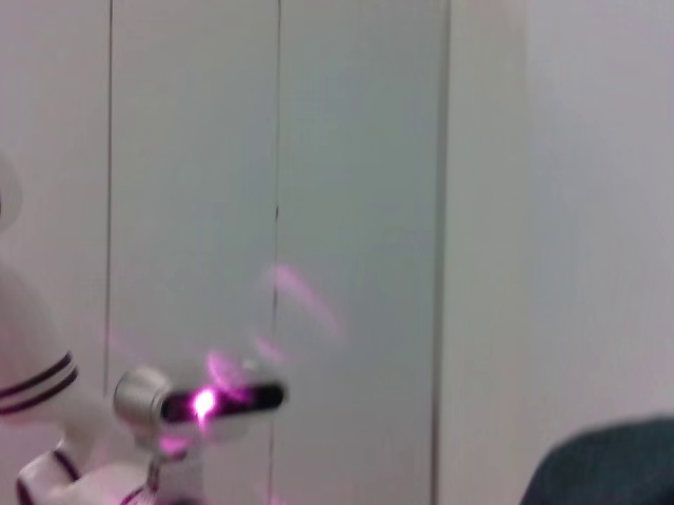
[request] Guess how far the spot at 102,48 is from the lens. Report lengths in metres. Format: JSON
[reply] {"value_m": 1.27}
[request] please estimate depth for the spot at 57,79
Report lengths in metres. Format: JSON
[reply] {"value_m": 1.26}
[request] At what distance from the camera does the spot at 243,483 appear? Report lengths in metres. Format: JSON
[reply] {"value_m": 1.28}
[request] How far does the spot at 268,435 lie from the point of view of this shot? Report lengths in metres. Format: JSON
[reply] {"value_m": 1.28}
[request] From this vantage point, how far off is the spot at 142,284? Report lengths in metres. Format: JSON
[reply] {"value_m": 1.26}
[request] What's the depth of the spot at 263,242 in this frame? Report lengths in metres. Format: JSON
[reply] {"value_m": 1.29}
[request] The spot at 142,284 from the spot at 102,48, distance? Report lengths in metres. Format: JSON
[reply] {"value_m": 0.47}
